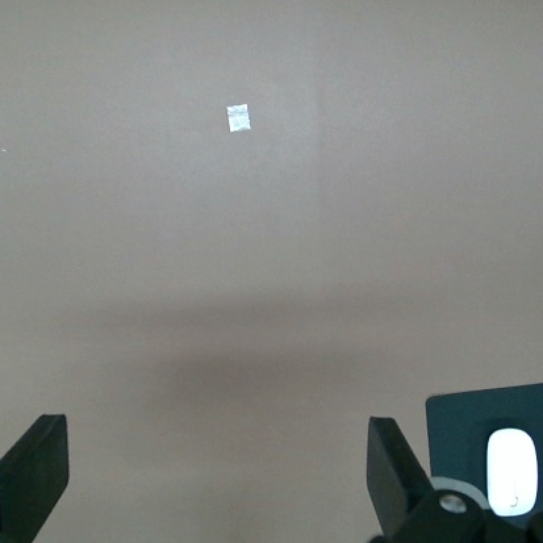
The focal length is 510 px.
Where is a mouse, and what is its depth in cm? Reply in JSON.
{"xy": [510, 489], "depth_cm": 61.6}
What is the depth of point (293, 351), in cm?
61.9
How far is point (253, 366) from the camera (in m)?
0.621
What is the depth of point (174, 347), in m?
0.619
